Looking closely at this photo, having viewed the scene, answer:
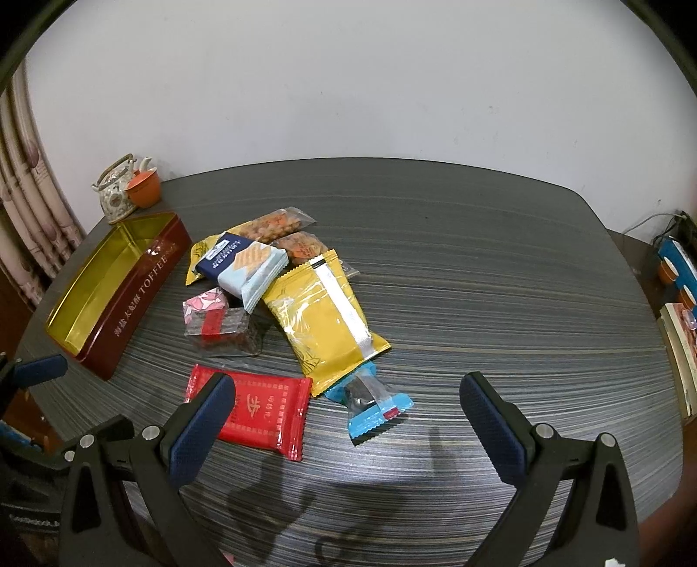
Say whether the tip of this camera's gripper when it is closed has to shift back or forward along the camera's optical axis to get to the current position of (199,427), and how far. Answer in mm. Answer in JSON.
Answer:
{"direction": "back", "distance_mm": 56}

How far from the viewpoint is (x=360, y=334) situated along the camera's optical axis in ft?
0.675

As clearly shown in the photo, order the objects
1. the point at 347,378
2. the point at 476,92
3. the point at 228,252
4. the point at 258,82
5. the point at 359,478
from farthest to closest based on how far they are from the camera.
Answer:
the point at 258,82 > the point at 476,92 > the point at 228,252 > the point at 347,378 > the point at 359,478

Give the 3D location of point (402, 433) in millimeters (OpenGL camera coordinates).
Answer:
(39, -96, -172)

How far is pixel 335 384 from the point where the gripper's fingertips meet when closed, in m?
0.075

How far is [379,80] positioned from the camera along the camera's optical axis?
1.124ft

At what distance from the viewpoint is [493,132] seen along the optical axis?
1.205 feet

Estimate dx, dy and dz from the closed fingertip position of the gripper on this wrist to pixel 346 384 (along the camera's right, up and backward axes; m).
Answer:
(-0.002, -0.023, -0.051)

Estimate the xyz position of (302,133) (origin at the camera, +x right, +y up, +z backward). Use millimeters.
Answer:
(-83, 311, -438)

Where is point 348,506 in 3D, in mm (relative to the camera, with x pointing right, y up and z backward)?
(1, -139, -141)

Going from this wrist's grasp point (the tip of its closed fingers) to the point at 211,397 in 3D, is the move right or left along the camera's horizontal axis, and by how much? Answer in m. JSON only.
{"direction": "left", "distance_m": 0.051}

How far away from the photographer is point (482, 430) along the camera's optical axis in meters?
0.081

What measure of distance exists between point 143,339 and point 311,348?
20.3 centimetres

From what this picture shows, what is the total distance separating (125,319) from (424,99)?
0.541m

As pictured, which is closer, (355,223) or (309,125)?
(355,223)

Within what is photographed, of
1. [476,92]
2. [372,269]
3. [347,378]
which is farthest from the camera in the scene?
[476,92]

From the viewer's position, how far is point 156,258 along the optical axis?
10.68 inches

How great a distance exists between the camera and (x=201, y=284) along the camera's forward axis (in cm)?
28.0

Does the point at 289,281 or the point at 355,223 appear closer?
the point at 289,281

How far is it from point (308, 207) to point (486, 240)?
239 millimetres

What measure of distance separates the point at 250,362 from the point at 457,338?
0.179 meters

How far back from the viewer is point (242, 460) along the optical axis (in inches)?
6.40

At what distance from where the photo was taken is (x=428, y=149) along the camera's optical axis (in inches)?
16.80

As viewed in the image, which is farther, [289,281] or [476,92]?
[476,92]

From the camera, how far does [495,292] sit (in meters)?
0.244

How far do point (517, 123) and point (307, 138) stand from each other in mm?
398

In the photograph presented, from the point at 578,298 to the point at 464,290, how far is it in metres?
0.155
